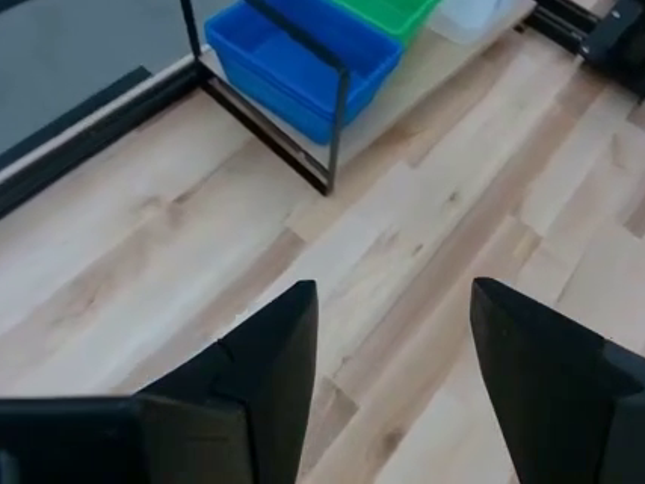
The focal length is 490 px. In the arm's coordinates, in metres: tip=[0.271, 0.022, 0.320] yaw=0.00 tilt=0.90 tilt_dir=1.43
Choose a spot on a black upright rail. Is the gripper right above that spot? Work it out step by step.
Black upright rail: at (337, 130)
Where the gripper would land: (290, 449)
Gap right in the image ≈ 0.017 m
Gap up in the image ≈ 0.235 m
Image right, in the arm's axes = (cos(yaw), sin(yaw)) = (cos(0.00), sin(0.00)) = (1.000, 0.000)
Image up, in the arm's axes = (-sin(yaw), cos(yaw)) = (0.000, 1.000)
Move = gap right * image right + gap up * image up = 0.017 * (1.000, 0.000) + 0.235 * (0.000, 1.000) = (0.017, 0.235) m
Goal = tip + move = (0.271, 0.022) + (0.017, 0.235) = (0.288, 0.257) m
Length of the move = sqrt(0.017^2 + 0.235^2) = 0.236 m
Lined up (within 0.02 m)? 0.236 >= 0.02, so no
